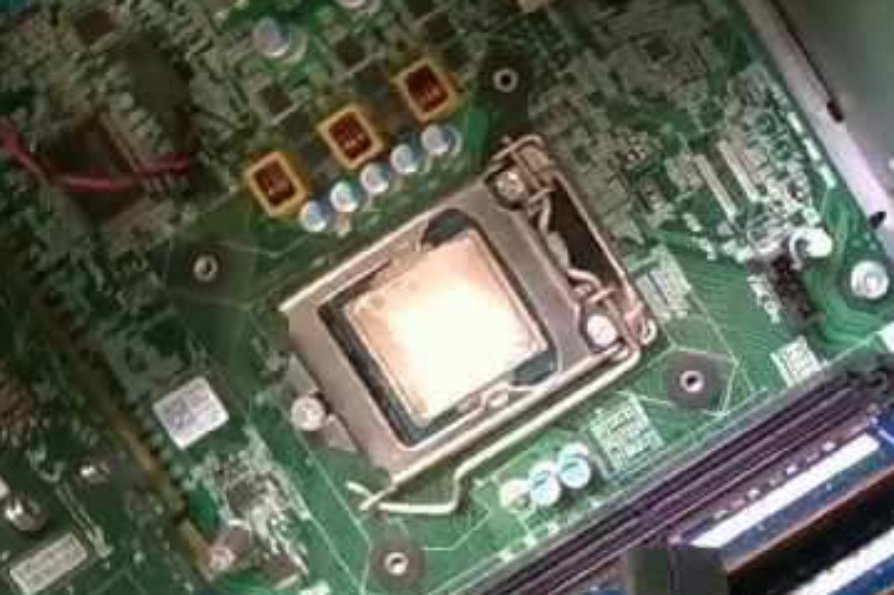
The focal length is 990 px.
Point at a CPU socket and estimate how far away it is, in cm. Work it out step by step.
Pixel: (496, 309)
Opposite edges: (327, 407), (601, 239)
Span in pixels = √((601 − 327)² + (407 − 239)²) = 321 px
True span ≈ 6.8 cm
Distance = focal length × true span / span in pixels = 990 × 6.8 / 321 = 21.0 cm
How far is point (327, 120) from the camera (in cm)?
20.4
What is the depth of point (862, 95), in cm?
19.8
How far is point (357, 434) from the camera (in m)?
0.207
